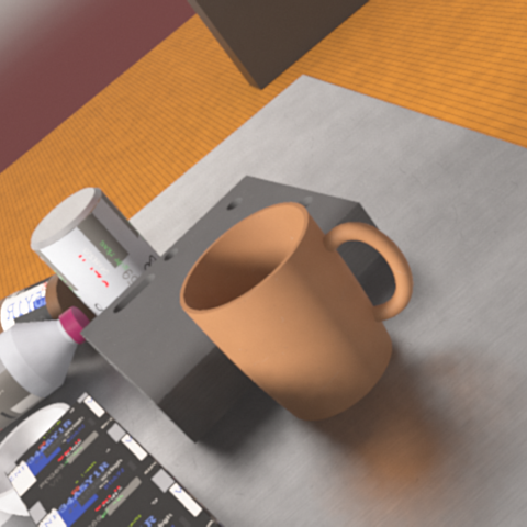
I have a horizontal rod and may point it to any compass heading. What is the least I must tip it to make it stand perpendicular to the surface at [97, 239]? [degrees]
0
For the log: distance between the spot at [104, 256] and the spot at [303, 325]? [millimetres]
302
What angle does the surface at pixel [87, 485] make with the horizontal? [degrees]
0
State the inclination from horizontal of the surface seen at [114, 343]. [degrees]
0
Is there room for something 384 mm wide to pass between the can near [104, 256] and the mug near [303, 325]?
no
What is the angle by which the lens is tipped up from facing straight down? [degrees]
65
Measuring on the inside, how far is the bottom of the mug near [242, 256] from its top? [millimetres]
93
